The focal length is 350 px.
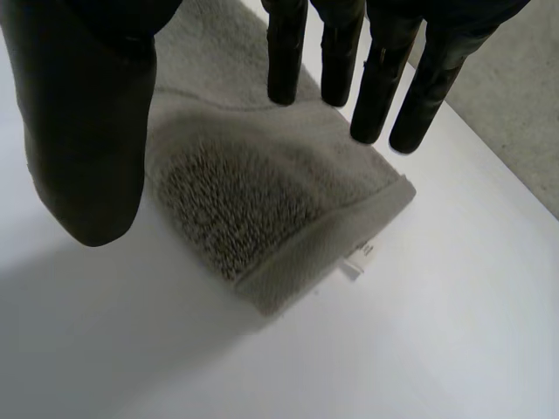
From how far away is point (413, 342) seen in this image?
25.8 cm

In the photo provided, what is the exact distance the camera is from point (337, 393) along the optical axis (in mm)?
218

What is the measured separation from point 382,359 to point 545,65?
1.830ft

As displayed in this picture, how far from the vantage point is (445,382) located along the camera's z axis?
0.26 meters

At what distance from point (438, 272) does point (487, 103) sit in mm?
431

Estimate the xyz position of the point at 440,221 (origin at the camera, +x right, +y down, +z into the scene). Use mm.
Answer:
(168, 15, 351)

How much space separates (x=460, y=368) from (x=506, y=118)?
48.3 centimetres

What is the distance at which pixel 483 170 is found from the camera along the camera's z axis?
0.51 meters

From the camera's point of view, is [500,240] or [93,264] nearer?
[93,264]

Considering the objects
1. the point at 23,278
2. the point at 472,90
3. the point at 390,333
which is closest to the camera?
the point at 23,278

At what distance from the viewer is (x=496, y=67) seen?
567mm

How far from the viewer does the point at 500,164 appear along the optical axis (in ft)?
1.88

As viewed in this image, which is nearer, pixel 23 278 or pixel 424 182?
pixel 23 278

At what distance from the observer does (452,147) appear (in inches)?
19.41

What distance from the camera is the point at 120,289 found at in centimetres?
18.5

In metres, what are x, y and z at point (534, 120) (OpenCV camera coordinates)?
(0.424, -0.143, 0.560)

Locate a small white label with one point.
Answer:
(358, 259)

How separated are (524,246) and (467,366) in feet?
0.78
